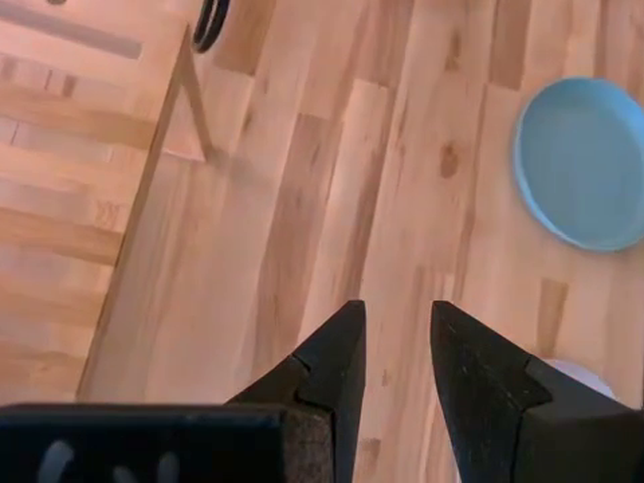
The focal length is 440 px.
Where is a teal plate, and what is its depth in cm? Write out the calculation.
Position in the image: (591, 152)
Opposite edges: (550, 85), (630, 244)
Size in pixels = sqrt((630 - 550)^2 + (244 - 85)^2) = 178 px
True size: about 18.8 cm
Depth = focal length * true size / size in pixels = 440 * 18.8 / 178 = 46.5 cm
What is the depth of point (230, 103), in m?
0.383
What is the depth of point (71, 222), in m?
0.187
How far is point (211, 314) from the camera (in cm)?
35.5
